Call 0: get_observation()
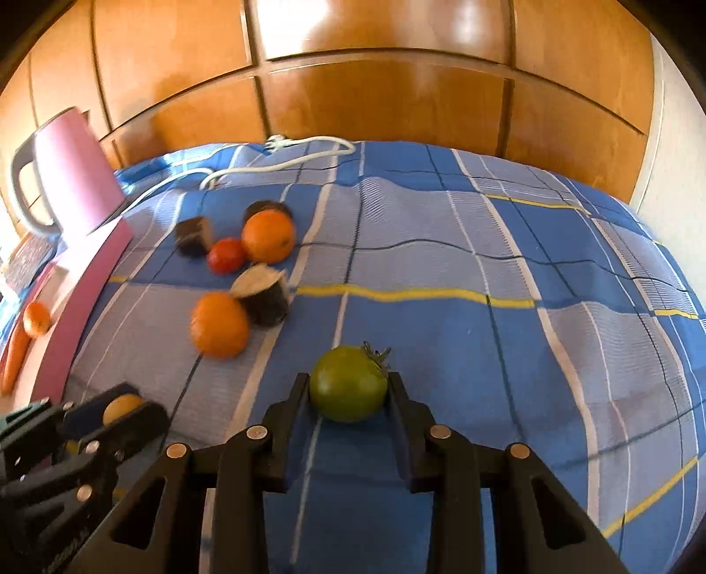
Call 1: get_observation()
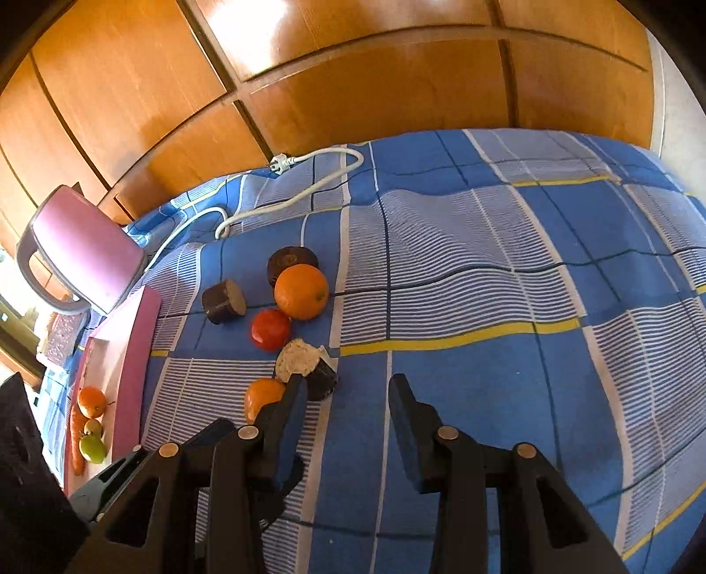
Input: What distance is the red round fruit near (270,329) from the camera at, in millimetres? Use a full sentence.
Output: The red round fruit near (270,329) sits 177 millimeters from the camera.
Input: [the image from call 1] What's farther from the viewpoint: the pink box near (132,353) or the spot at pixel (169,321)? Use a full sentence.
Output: Comparing the spot at pixel (169,321) and the pink box near (132,353), the more distant object is the spot at pixel (169,321).
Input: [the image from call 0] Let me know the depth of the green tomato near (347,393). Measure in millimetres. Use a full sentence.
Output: The green tomato near (347,393) appears at a camera distance of 96 millimeters.
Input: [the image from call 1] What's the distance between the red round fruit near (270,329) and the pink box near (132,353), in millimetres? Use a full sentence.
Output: The segment joining the red round fruit near (270,329) and the pink box near (132,353) has a length of 163 millimeters.
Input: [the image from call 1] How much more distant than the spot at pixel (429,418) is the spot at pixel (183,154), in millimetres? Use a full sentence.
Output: Relative to the camera, the spot at pixel (183,154) is deeper than the spot at pixel (429,418) by 262 millimeters.
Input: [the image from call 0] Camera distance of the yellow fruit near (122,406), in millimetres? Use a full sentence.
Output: Seen from the camera, the yellow fruit near (122,406) lies at a depth of 93 millimeters.
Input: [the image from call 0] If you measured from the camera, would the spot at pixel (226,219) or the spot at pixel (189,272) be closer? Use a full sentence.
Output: The nearer to the camera, of the spot at pixel (226,219) and the spot at pixel (189,272), is the spot at pixel (189,272).
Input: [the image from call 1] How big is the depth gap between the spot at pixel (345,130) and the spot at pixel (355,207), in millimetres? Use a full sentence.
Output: Along the optical axis, the spot at pixel (345,130) is offset behind the spot at pixel (355,207) by 84 millimeters.
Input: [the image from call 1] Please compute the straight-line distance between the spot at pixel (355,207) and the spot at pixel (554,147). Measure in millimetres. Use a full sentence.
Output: The spot at pixel (554,147) lies at a distance from the spot at pixel (355,207) of about 273 millimeters.
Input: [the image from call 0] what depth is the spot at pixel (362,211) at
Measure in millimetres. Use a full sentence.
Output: Measured from the camera, the spot at pixel (362,211) is 227 millimeters away.
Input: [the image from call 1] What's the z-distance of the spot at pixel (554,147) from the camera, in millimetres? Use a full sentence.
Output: The depth at the spot at pixel (554,147) is 218 millimeters.
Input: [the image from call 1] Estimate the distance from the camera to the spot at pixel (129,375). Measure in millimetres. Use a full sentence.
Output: Along the camera's viewing axis, the spot at pixel (129,375) is 188 millimeters out.
